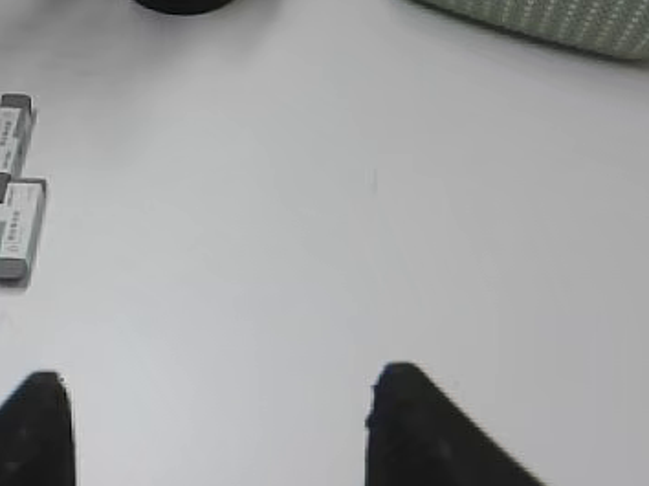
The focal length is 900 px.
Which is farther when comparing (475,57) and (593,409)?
(475,57)

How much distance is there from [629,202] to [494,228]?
6.9 centimetres

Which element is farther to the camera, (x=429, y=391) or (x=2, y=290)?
(x=2, y=290)

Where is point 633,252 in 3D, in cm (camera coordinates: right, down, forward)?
(13.9, 0.4, 42.5)

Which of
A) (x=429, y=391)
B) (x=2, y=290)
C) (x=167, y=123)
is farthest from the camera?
(x=167, y=123)

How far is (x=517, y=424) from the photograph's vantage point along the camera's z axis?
0.366 metres

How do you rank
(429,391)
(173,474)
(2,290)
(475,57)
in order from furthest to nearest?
1. (475,57)
2. (2,290)
3. (173,474)
4. (429,391)

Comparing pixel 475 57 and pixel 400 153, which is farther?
pixel 475 57

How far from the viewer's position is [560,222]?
0.432m

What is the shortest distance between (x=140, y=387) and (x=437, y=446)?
10.97 inches

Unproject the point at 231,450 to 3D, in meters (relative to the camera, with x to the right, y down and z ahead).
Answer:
(-0.036, 0.080, 0.346)

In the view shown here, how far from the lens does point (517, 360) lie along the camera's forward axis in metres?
0.384

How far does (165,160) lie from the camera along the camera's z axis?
1.427ft

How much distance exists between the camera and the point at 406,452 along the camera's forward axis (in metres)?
0.103

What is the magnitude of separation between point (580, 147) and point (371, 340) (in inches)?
6.31

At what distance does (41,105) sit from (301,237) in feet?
0.508

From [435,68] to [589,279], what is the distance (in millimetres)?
147

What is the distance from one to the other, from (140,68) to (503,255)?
0.211 m

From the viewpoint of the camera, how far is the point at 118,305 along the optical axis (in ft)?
1.253

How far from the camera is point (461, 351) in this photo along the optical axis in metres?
0.384

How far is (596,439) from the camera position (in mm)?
366

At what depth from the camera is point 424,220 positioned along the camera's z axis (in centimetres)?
42.6

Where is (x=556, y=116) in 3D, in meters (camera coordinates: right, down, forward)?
(0.117, -0.065, 0.477)
